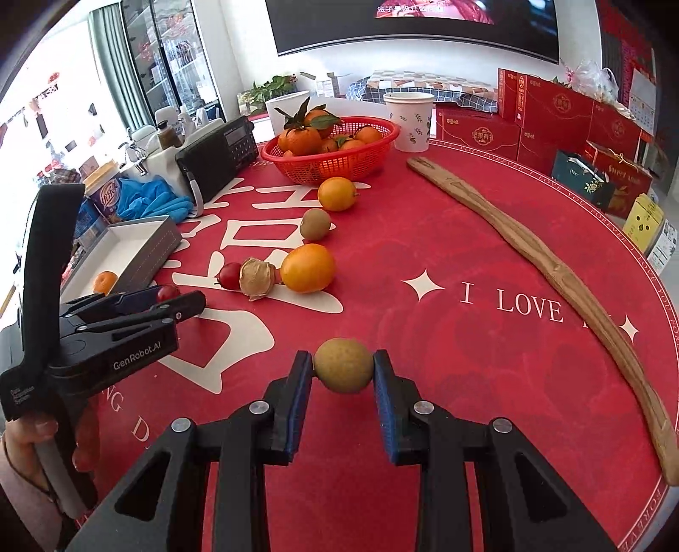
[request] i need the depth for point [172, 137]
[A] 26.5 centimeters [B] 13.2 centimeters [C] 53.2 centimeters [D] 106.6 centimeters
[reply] A
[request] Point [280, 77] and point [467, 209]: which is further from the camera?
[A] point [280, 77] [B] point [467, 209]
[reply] A
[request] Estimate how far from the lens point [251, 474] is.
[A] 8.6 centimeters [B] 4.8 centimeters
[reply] B
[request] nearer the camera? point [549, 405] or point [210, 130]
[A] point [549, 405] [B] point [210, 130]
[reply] A
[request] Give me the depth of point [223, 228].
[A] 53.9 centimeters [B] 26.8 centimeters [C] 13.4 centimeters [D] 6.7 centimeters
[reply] B
